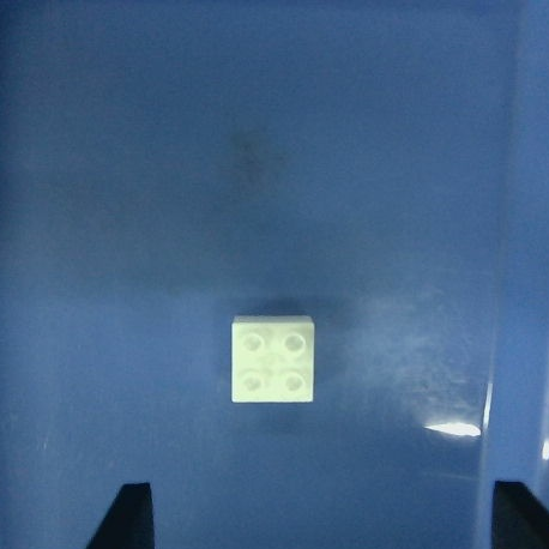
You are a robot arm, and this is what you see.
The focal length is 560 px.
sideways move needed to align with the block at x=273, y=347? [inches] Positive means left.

0.6

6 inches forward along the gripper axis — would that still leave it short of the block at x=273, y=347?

No

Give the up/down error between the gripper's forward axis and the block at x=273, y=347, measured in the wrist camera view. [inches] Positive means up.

1.0

